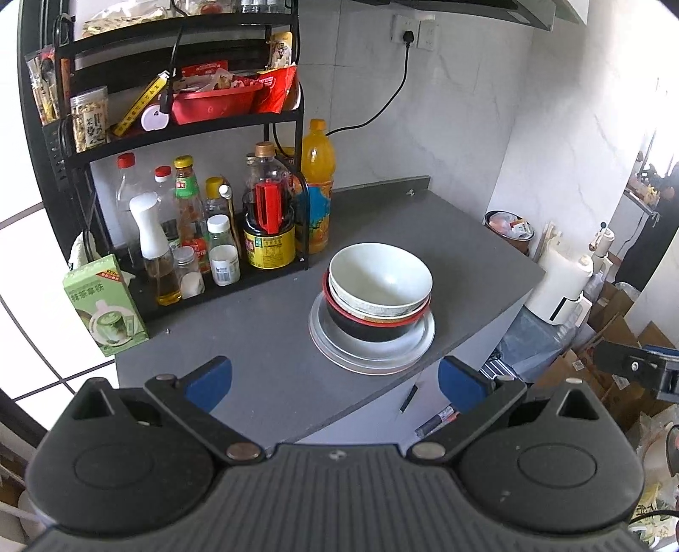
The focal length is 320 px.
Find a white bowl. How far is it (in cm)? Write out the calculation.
Location: (378, 278)
Edges: (329, 275), (432, 284)
Span in pixels = sqrt((432 - 329)^2 + (284 - 275)^2) = 103 px
Actual span: about 16.0 cm
Distance from the camera = focal length * actual span / span in pixels = 320 * 16.0 / 103 = 49.7 cm
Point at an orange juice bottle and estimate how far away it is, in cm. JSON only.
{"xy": [319, 163], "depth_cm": 58.2}
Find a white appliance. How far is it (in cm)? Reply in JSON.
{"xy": [567, 267], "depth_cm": 84.9}
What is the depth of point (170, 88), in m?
0.35
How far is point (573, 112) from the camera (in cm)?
90.6
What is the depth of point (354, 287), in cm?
53.4
